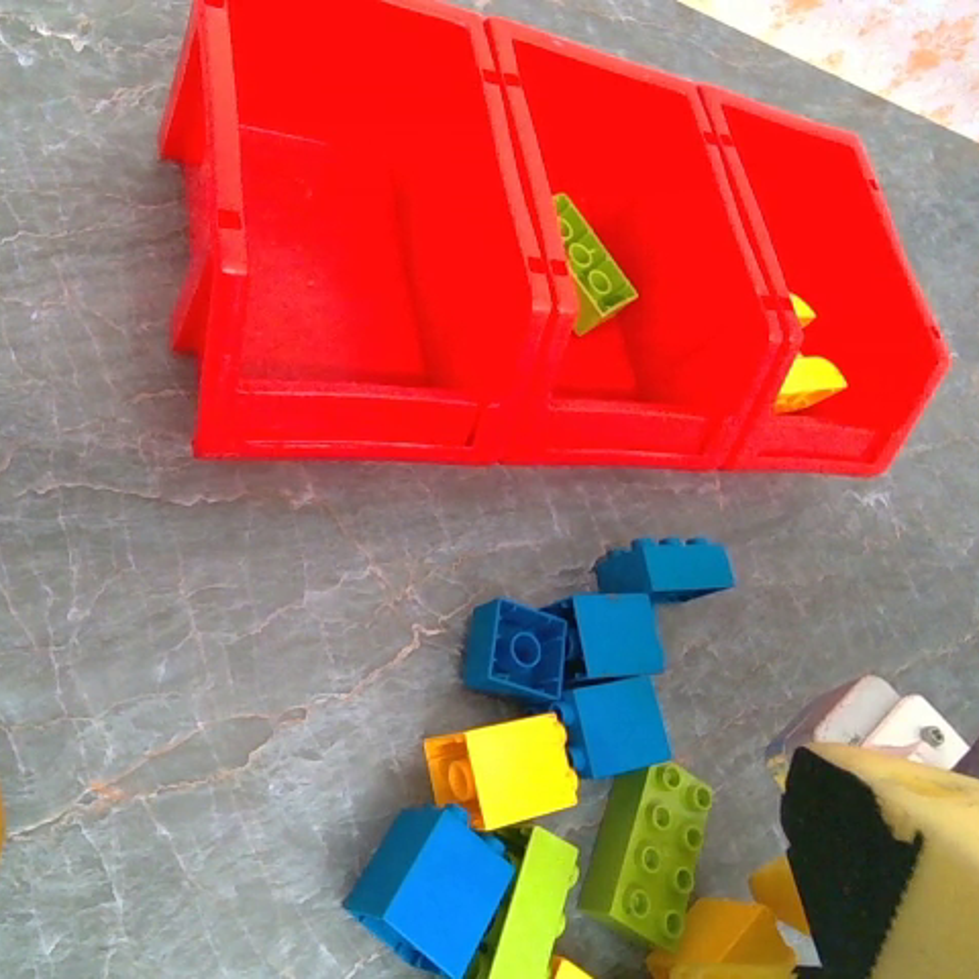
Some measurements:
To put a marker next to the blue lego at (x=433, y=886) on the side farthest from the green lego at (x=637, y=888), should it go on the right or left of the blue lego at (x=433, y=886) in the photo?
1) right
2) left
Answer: 2) left
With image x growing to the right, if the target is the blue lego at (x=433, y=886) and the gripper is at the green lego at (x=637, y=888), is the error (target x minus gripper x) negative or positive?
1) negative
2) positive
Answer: 1) negative
